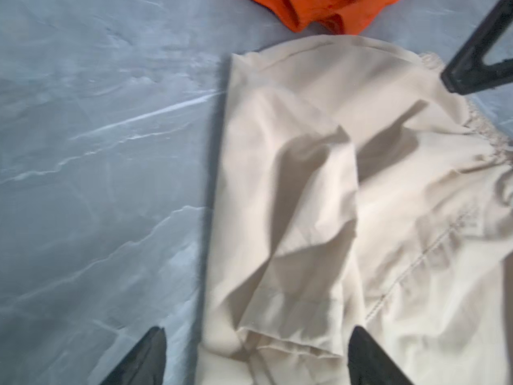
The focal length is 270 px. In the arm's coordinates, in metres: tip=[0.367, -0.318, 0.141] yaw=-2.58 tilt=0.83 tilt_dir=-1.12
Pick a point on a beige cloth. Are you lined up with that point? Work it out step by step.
Beige cloth: pixel (370, 229)
Spot straight below the gripper: (241, 324)
Error right in the image: about 0.116 m
Error up in the image: about 0.066 m
Image right, in the arm's axes = (cos(yaw), sin(yaw)) = (cos(-2.58), sin(-2.58)) = (-0.846, -0.533)
Image up, in the arm's axes = (-sin(yaw), cos(yaw)) = (0.533, -0.846)
Move = error right * image right + error up * image up = 0.116 * (-0.846, -0.533) + 0.066 * (0.533, -0.846) = (-0.063, -0.118) m
Target = tip + move = (0.367, -0.318) + (-0.063, -0.118) = (0.304, -0.436) m
Length of the move = sqrt((-0.063)^2 + (-0.118)^2) = 0.134 m
Lined up (within 0.02 m)? 0.134 >= 0.02, so no
